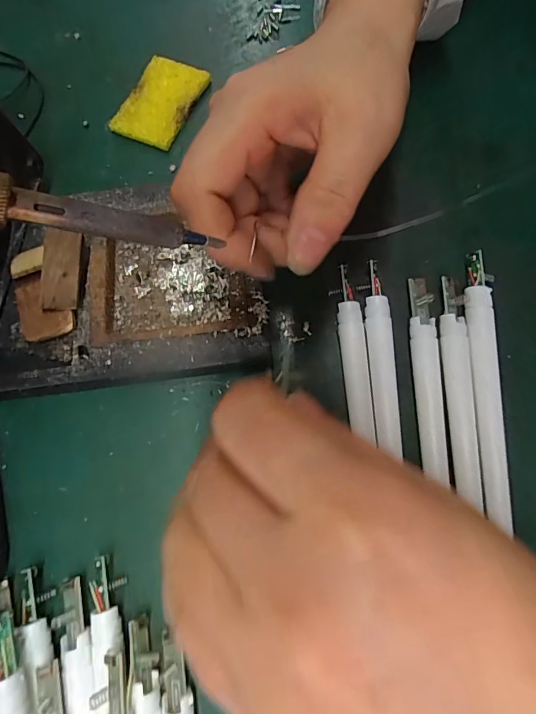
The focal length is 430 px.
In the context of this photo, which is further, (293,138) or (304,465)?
(293,138)

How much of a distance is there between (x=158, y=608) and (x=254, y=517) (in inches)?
4.19

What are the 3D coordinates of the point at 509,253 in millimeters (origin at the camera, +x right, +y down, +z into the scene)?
(116, -52, 207)

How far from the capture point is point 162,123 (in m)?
0.225

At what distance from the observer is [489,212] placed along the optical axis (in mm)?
210

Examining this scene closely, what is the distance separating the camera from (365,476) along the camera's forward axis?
0.345 ft

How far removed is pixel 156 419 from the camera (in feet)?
0.680

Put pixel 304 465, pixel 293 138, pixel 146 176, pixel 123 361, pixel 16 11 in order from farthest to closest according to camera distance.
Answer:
pixel 16 11, pixel 146 176, pixel 123 361, pixel 293 138, pixel 304 465

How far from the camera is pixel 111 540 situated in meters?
0.200

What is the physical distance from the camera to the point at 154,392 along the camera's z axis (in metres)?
0.209

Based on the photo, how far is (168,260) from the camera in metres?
0.214

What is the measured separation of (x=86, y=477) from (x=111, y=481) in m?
0.012

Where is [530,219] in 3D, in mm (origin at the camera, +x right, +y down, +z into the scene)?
(128, -69, 207)

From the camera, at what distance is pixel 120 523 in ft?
0.658

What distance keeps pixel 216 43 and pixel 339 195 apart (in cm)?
18.6

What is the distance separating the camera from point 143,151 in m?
0.230

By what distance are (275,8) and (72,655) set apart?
1.134 feet

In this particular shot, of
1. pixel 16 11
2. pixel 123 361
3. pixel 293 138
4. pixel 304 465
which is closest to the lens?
pixel 304 465

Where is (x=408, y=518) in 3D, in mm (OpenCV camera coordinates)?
(29, 32, 100)

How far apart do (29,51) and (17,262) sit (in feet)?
0.513

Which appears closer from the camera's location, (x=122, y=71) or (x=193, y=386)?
(x=193, y=386)

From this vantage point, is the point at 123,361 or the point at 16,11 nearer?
the point at 123,361

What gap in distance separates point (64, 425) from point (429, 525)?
0.168 m
